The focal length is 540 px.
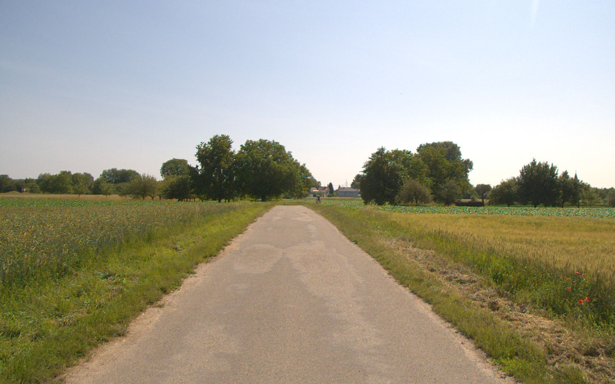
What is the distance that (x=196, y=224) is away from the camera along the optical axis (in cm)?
1956

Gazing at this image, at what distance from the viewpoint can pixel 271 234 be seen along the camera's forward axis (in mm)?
18889

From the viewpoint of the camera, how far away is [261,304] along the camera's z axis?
23.6 ft

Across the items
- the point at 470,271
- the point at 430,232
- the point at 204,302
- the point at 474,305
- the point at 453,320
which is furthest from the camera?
the point at 430,232

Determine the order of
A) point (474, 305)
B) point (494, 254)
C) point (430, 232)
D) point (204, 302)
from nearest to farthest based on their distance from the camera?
1. point (474, 305)
2. point (204, 302)
3. point (494, 254)
4. point (430, 232)

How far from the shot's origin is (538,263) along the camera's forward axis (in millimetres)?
8371

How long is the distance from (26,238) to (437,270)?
708 cm

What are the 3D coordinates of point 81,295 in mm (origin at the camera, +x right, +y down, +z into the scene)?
(-3055, 1342, 7406)

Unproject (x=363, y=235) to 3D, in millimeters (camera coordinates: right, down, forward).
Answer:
(1745, 1279, 16839)

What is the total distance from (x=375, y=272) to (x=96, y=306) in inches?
204

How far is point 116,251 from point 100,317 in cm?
548

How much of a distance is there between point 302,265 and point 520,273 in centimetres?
415

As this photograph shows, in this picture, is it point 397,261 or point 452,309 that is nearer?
point 452,309

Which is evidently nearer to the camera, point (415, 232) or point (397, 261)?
point (397, 261)

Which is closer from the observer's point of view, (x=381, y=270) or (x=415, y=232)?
(x=381, y=270)

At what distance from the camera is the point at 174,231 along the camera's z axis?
15552 millimetres

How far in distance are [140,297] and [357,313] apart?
9.30 feet

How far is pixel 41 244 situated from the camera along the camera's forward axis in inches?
325

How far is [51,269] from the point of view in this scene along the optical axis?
8.35 meters

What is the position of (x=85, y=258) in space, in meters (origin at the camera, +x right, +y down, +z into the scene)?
(-3.92, 1.13, 9.69)

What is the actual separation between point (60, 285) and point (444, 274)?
619 cm

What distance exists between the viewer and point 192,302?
748cm

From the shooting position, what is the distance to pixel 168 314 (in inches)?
266
